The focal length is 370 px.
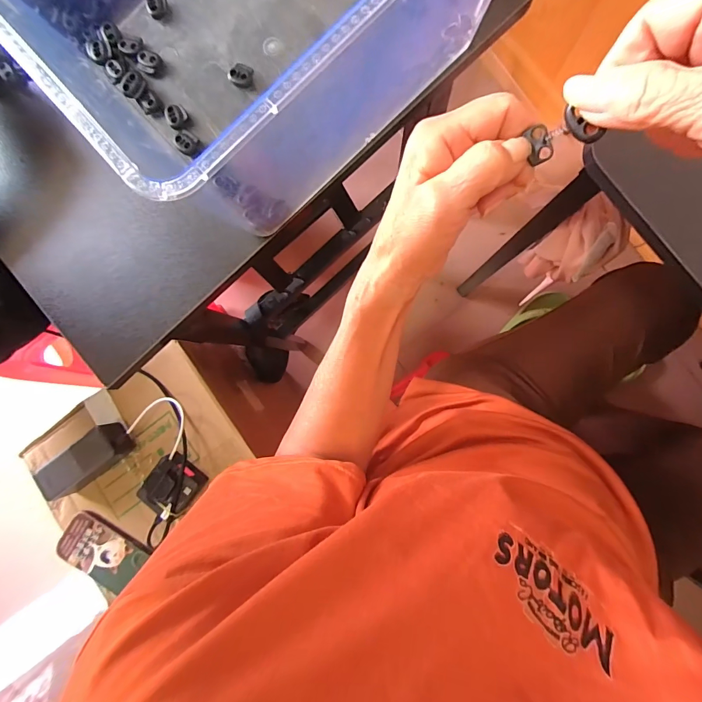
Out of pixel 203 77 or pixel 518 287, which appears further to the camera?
pixel 518 287

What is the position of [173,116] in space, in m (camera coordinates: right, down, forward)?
(-0.156, -0.206, 0.326)

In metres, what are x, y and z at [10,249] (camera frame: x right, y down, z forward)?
(-0.303, -0.090, 0.330)

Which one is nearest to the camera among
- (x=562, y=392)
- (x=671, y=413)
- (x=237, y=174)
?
(x=237, y=174)

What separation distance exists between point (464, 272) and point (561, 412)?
0.62 meters

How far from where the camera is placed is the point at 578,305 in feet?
1.51

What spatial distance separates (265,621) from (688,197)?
1.254ft

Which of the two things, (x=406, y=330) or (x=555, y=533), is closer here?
(x=555, y=533)

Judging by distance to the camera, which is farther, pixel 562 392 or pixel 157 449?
pixel 157 449

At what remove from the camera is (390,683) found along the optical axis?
157mm

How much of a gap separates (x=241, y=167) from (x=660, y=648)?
0.44m

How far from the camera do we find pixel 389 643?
0.17 m

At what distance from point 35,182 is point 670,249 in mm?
604

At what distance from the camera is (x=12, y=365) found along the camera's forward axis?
657mm

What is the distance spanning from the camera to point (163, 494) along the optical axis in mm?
541

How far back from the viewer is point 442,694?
162 millimetres

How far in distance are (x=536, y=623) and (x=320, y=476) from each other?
0.505 ft

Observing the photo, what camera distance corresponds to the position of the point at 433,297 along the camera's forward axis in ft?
3.37

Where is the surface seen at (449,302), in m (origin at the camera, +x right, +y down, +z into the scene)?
(0.276, -0.134, 1.037)

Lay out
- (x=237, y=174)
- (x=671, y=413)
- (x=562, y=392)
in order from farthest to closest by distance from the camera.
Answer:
(x=671, y=413) → (x=562, y=392) → (x=237, y=174)

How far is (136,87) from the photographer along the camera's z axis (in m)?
0.33

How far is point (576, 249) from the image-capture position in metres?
0.50

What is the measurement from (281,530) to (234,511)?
0.05 metres
